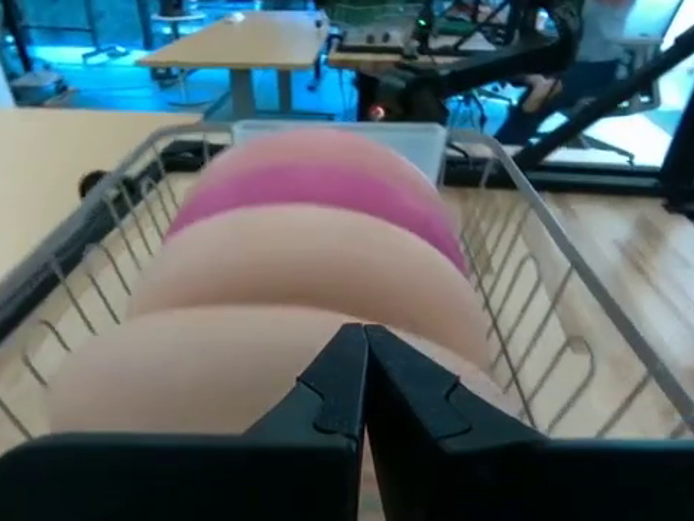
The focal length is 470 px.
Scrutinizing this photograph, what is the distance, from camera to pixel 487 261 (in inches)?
20.81

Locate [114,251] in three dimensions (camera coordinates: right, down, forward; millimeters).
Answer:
(-271, -11, 531)

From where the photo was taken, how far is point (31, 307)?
0.434 meters

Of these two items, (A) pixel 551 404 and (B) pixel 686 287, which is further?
(B) pixel 686 287

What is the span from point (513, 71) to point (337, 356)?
721mm

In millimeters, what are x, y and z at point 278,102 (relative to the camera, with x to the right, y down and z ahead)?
(-475, -1087, 3202)

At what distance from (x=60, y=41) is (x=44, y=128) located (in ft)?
12.925

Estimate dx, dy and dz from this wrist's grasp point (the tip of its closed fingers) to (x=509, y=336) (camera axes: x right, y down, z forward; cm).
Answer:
(14.2, 4.8, 31.7)

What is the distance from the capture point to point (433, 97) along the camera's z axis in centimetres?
62.4

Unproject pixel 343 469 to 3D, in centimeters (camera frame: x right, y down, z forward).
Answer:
(0.0, 1.6, 3.5)

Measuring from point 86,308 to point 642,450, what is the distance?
0.500 m

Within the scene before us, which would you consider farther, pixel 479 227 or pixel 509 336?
pixel 479 227

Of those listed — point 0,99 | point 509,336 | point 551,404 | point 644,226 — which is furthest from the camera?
point 0,99

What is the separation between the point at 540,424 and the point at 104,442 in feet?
1.224

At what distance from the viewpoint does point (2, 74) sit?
4.536ft

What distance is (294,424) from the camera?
6.1cm

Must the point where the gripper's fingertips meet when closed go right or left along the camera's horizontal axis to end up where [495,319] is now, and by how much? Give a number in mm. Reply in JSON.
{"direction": "right", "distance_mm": 136}

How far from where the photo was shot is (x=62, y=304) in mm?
452

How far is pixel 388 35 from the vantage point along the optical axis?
7.001ft

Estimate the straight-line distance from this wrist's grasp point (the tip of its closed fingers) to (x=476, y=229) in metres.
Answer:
0.507

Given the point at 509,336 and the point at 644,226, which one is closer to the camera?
the point at 509,336

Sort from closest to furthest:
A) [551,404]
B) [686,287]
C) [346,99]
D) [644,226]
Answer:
[551,404], [686,287], [644,226], [346,99]

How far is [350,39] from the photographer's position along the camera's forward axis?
6.863 ft

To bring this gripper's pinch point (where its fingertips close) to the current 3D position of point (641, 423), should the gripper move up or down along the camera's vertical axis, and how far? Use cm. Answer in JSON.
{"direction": "down", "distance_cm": 10.3}

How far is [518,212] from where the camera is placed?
2.071ft

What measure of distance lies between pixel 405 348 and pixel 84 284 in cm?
48.5

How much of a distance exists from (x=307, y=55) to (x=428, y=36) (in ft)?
1.823
